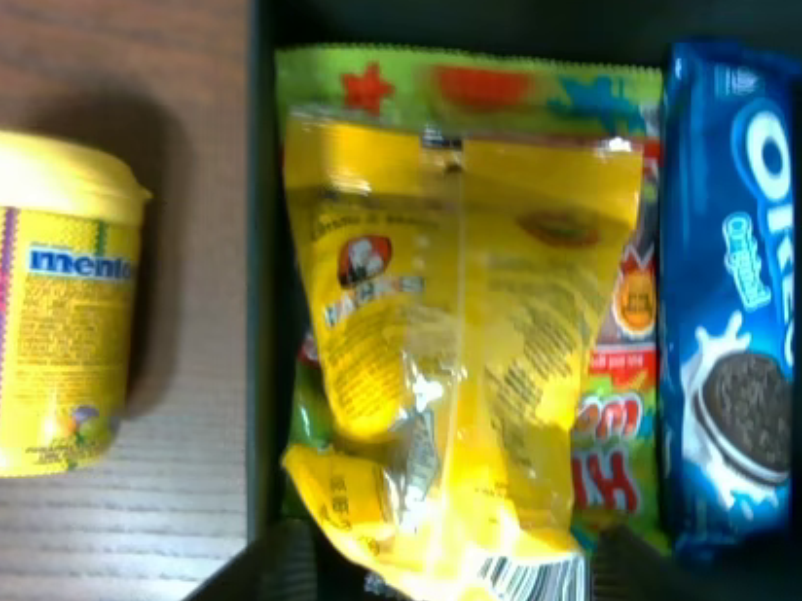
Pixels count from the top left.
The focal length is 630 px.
Q: Looking from the camera, on which side of the blue packet near (725,234) would you find the yellow snack packet near (462,240), left or right?
A: left
Q: If a spotlight sweeping sideways lit the blue packet near (725,234) first and then the yellow snack packet near (462,240), which way was it moving, left or right?
A: left
Q: Would the container near (20,265) get closer to the centre if the camera's view shifted left?
A: yes
Q: If the container near (20,265) were slid straight up to the top edge of the photo, would it still be in the right half?
A: no
